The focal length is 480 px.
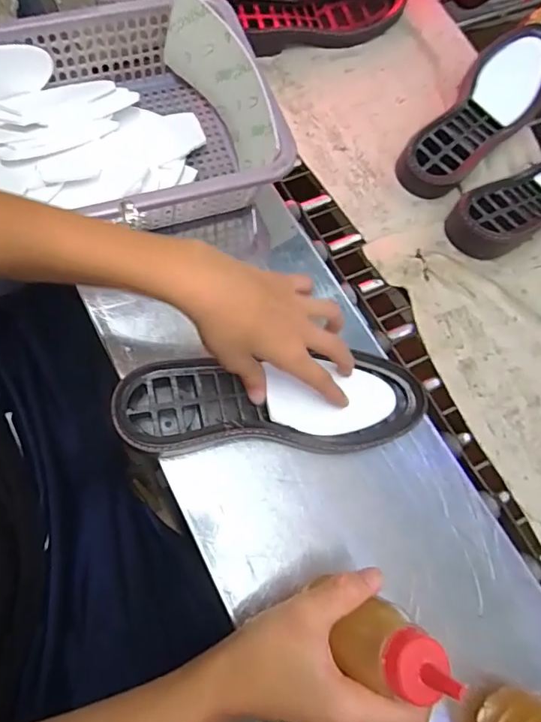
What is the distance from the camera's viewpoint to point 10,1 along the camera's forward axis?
50.1cm

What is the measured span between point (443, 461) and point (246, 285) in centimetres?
24.0

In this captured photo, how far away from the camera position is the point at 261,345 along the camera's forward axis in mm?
343

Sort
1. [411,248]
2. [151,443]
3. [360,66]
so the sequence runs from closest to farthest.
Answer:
[151,443], [411,248], [360,66]

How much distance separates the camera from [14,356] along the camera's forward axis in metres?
0.428

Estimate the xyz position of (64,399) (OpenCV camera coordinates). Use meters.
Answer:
(-0.213, 0.037, 0.462)

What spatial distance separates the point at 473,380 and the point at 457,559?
16.8cm

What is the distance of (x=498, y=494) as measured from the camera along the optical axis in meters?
0.472

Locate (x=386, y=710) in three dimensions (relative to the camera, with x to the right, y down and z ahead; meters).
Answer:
(0.062, 0.201, 0.303)

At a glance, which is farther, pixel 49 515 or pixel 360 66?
pixel 360 66

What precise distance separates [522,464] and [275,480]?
0.234 m

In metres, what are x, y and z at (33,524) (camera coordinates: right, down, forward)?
(-0.200, 0.133, 0.380)

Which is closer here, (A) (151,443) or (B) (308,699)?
(B) (308,699)

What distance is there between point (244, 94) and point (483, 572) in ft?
1.544

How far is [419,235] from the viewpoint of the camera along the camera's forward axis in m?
0.549

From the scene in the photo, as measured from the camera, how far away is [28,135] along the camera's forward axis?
1.404 feet

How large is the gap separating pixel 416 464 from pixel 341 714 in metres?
0.200

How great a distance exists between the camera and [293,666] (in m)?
0.313

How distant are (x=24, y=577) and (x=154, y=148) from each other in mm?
401

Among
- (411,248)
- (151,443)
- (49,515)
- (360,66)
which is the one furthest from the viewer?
(360,66)

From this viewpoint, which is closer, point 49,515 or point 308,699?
point 308,699

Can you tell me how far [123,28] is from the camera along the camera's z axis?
1.496 feet

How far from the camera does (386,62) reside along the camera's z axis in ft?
2.040
